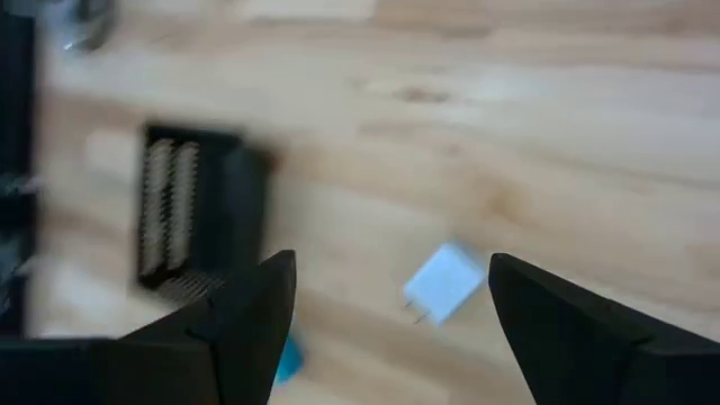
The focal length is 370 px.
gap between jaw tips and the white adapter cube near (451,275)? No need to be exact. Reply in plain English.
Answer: Close to 144 mm.
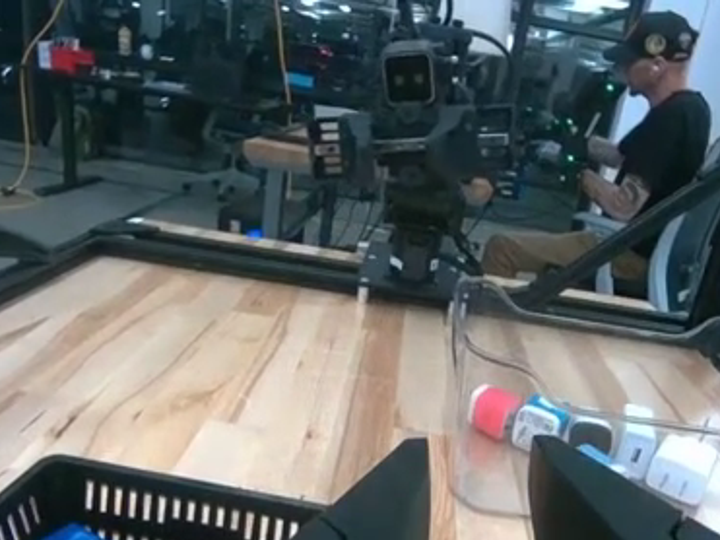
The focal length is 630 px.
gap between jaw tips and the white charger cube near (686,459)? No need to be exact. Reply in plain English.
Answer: Close to 333 mm.
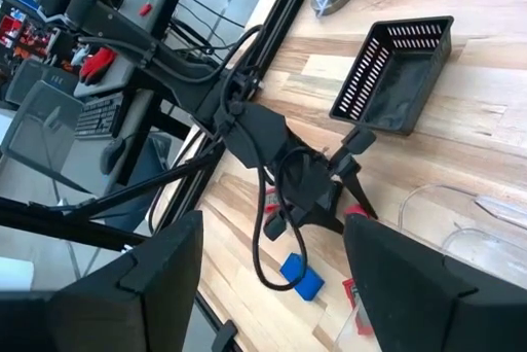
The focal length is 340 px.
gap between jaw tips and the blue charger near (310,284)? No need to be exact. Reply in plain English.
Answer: Close to 376 mm.
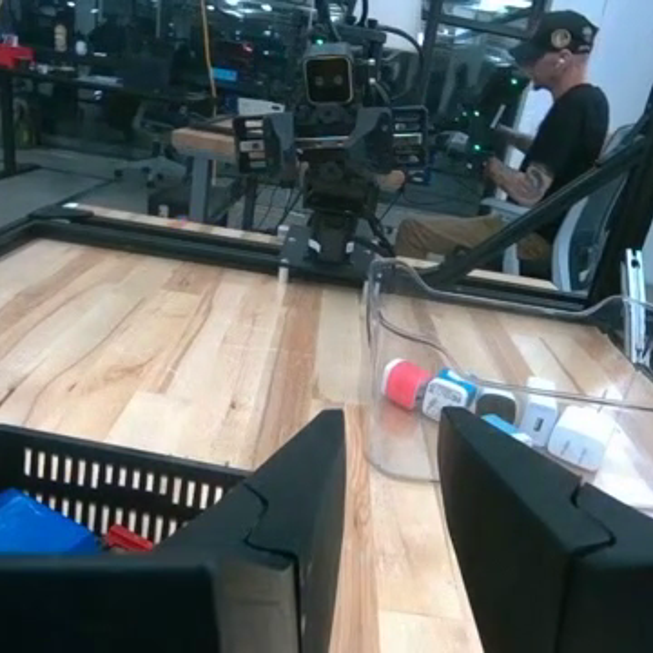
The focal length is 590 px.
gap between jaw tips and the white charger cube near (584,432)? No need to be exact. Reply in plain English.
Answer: Close to 335 mm.
